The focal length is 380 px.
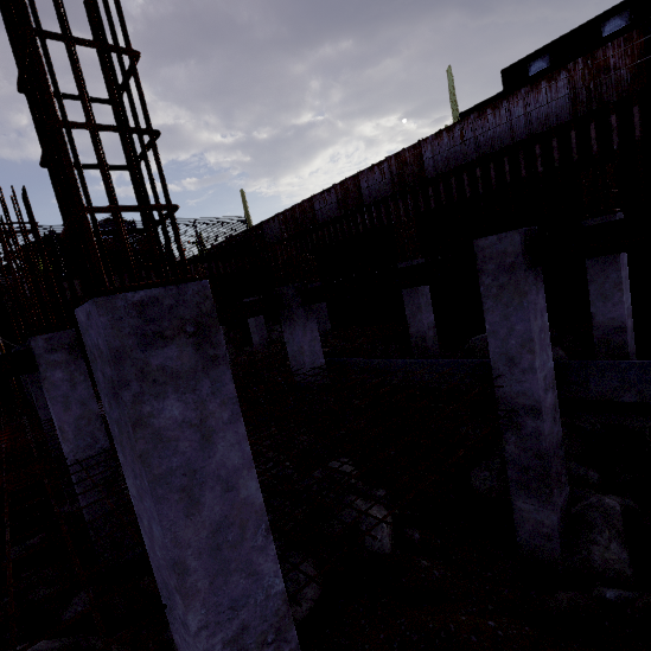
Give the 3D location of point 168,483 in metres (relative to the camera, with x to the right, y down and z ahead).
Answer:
(-0.84, 0.84, 1.93)

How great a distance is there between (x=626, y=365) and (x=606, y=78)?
12298 millimetres

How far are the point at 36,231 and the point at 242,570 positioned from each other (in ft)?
20.3

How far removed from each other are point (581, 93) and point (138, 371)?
58.5 feet

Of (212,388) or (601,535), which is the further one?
(601,535)

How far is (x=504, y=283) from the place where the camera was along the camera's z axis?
5356mm

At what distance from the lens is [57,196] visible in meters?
2.13

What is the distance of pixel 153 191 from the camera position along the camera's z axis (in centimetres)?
221

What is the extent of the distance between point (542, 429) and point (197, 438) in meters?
5.07

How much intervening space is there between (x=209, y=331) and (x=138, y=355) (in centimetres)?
41

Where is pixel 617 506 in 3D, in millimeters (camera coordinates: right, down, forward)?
(4376, 2761, 5836)

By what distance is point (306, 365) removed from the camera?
29.5 feet

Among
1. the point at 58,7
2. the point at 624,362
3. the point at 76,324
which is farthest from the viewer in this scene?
the point at 76,324

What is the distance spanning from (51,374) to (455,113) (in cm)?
3117

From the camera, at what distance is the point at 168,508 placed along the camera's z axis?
192 centimetres

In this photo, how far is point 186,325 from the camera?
6.77ft

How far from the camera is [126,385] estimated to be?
72.1 inches

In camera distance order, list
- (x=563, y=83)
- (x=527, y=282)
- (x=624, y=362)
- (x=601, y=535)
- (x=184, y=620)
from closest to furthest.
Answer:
(x=184, y=620)
(x=527, y=282)
(x=601, y=535)
(x=624, y=362)
(x=563, y=83)

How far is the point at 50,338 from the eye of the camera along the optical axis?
5.64 meters

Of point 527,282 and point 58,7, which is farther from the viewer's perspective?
point 527,282

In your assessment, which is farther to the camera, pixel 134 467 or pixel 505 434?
pixel 505 434

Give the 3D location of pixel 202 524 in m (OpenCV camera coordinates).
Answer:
(-0.70, 1.12, 2.04)

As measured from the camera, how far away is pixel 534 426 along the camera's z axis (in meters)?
5.46
